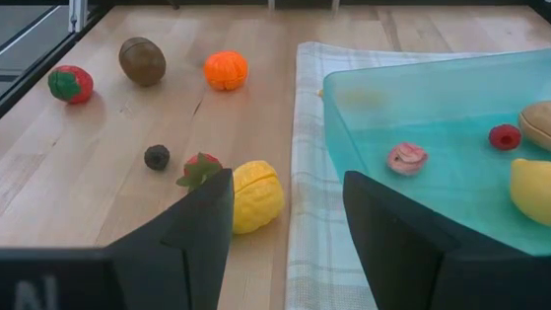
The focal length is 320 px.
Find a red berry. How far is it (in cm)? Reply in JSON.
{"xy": [505, 137], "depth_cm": 28.8}
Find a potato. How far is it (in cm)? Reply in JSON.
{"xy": [549, 126], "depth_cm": 27.2}
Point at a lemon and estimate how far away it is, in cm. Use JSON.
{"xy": [542, 191], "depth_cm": 22.4}
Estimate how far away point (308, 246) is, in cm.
23.0
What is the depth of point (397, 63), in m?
0.402
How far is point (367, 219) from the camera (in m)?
0.088
